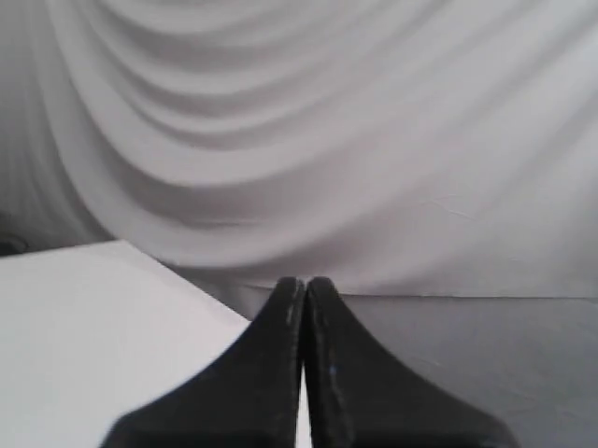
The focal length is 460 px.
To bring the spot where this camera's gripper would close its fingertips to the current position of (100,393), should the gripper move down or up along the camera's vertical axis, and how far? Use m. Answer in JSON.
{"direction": "down", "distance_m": 0.217}

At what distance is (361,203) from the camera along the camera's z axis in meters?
1.01

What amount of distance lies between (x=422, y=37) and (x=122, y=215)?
0.94m

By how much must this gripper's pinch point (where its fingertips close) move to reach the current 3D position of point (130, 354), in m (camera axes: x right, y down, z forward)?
(-0.257, 0.192, 0.584)

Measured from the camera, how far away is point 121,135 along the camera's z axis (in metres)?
1.26

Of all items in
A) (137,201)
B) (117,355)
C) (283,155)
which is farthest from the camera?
(137,201)

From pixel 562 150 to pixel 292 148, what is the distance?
53.6 centimetres

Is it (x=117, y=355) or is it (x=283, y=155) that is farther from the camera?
(x=283, y=155)

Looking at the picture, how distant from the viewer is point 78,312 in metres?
0.78

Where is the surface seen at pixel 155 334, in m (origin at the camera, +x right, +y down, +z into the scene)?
(-0.235, 0.213, 0.761)

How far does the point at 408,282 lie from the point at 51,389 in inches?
26.97

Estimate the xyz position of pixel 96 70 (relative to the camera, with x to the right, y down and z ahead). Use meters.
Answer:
(-0.560, -0.375, 1.289)

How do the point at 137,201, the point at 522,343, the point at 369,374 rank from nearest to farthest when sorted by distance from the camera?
the point at 369,374 → the point at 522,343 → the point at 137,201

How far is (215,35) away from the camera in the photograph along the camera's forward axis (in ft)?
3.49

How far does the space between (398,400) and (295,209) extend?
3.362 feet

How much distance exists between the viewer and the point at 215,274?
1221 millimetres

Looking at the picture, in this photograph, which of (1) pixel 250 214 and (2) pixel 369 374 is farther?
(1) pixel 250 214

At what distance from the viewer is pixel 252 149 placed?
1.11m

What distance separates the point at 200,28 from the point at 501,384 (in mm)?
1000

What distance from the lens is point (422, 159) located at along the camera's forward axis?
930mm

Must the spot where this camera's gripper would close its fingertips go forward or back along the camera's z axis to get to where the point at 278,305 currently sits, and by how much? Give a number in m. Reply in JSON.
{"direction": "back", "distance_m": 0.021}

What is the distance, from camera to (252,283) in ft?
3.90

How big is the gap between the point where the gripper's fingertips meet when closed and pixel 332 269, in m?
0.97

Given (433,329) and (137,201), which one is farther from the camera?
(137,201)

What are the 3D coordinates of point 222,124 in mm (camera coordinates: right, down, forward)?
(-186, -198, 1129)

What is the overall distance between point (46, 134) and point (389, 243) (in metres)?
1.11

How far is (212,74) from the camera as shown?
3.630ft
